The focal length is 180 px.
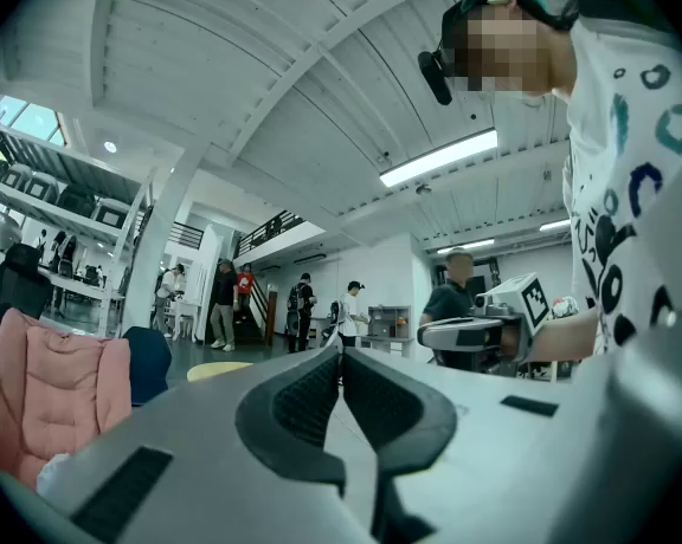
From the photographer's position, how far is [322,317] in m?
4.399

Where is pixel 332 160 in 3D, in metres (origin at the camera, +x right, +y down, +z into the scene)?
(-0.107, -1.382, 1.965)

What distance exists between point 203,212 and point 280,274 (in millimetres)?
4078

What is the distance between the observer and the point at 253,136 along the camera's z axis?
1577 mm

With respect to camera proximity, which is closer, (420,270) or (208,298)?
(208,298)

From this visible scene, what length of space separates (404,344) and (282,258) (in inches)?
155.81

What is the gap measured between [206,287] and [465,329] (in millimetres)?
4061

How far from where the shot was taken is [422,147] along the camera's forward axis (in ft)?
5.443

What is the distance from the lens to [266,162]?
6.471 ft

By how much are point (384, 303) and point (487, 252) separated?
134.56 inches

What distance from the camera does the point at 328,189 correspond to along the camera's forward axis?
8.277 feet

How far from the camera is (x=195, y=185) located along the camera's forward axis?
5.025 meters

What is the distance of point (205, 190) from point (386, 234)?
6.679 metres

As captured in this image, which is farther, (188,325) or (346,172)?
(188,325)

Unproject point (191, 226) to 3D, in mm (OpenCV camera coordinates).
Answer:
(-5725, -1684, 5480)

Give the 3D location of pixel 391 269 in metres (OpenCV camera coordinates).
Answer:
(1.055, -0.057, 3.666)

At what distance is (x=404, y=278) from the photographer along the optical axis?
3.455m

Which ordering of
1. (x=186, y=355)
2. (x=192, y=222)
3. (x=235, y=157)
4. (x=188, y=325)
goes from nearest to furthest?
(x=235, y=157)
(x=186, y=355)
(x=188, y=325)
(x=192, y=222)

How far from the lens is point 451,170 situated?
1939mm

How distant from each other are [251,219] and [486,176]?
7389 mm

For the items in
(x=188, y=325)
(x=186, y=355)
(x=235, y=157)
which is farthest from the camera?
(x=188, y=325)

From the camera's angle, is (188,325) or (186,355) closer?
(186,355)

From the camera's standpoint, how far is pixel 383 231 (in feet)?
11.968
